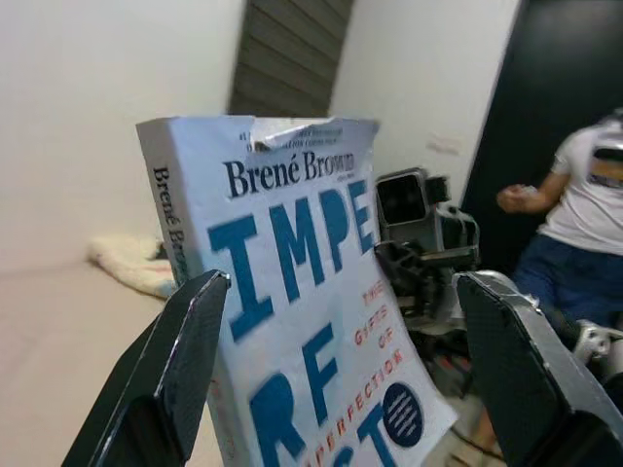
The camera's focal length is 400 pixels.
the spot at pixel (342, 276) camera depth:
198 mm.
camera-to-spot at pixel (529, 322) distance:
78 mm.
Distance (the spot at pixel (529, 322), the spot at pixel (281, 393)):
97 mm.
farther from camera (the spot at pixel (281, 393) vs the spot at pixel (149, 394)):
The spot at pixel (281, 393).
